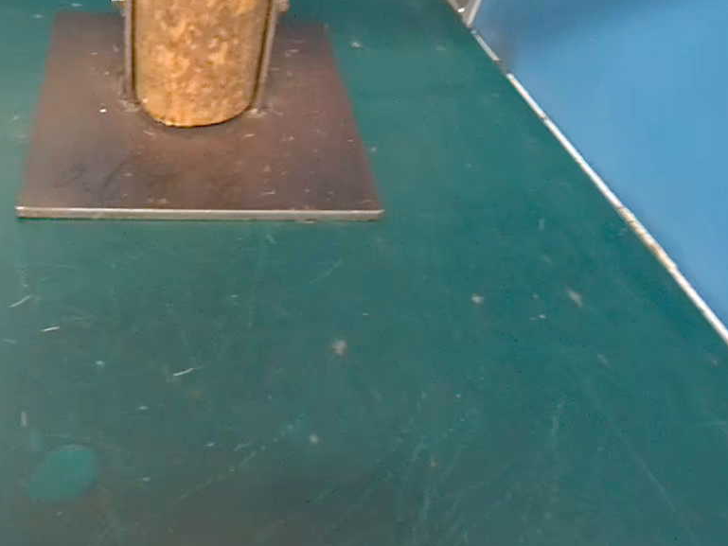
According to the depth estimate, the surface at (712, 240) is 15.3 inches from the camera.
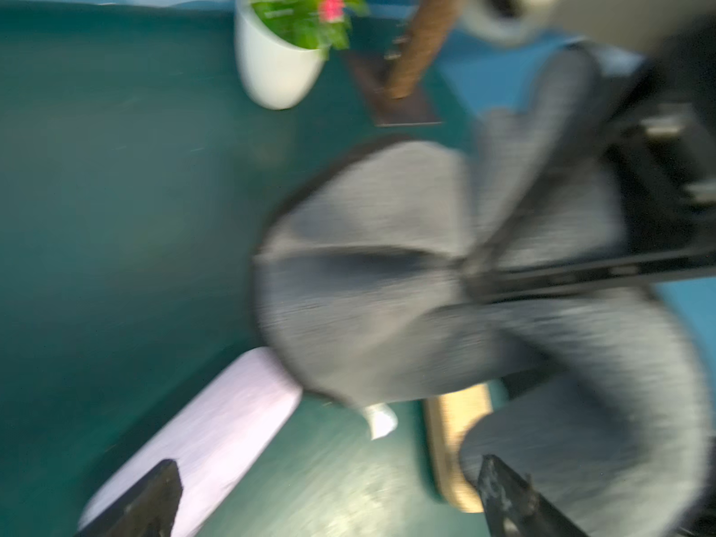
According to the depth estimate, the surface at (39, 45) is 10.4 inches from the camera.
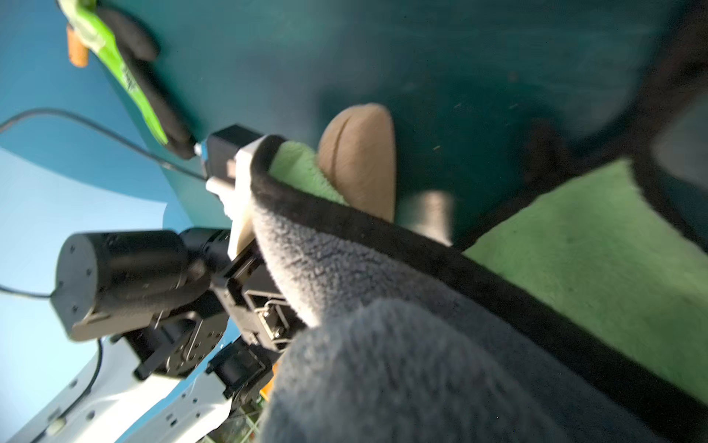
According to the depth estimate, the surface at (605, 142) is 4.0 inches from the camera.
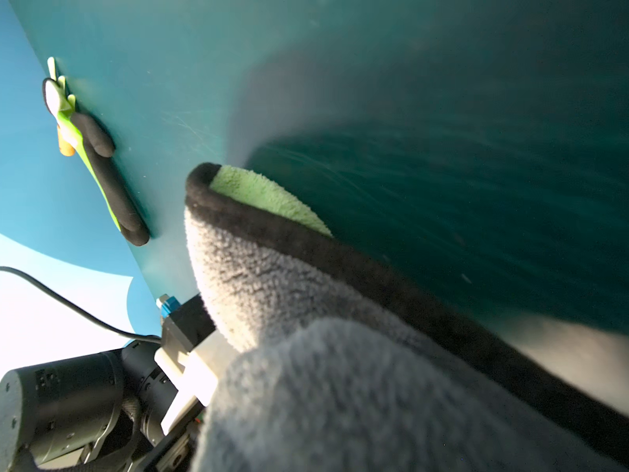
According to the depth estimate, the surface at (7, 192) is 16.2 inches from the camera.
